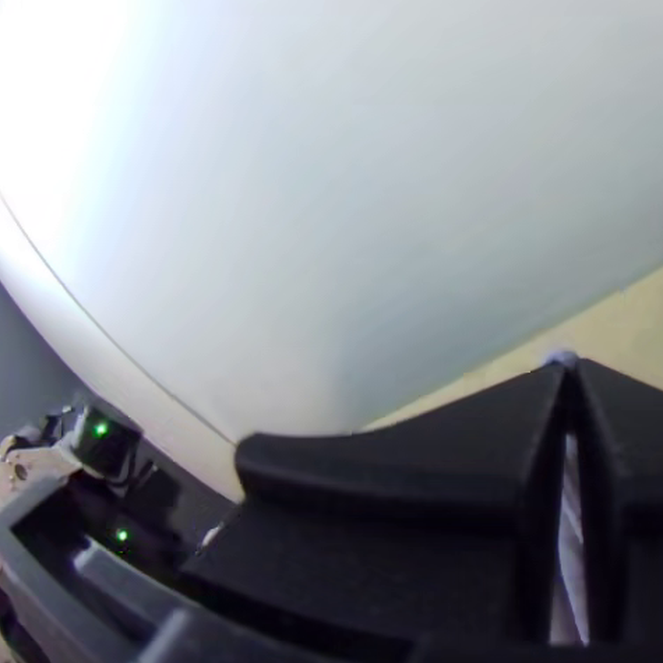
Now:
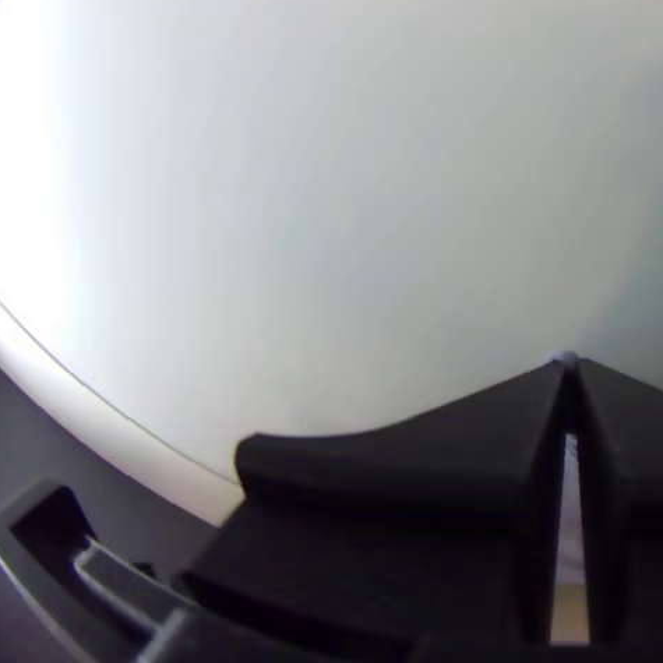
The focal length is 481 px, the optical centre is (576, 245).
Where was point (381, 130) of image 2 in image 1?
[328, 3]
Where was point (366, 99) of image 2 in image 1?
out of view
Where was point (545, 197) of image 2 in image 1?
[472, 86]
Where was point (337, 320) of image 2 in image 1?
[264, 204]
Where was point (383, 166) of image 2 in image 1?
[324, 39]
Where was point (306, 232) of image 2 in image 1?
[248, 103]
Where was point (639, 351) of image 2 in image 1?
[566, 290]
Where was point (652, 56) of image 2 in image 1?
out of view
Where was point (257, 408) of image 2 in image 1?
[187, 302]
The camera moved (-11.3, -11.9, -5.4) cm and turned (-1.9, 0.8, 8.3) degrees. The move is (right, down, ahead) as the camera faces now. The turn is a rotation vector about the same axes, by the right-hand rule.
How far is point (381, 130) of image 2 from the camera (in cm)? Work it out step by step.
Same point in image 1: (328, 3)
Lens distortion: too large to triangulate
Depth by eye ≈ 48.1 cm
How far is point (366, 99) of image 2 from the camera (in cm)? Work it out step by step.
Same point in image 1: out of view, so can't triangulate
Depth by eye ≈ 45.9 cm
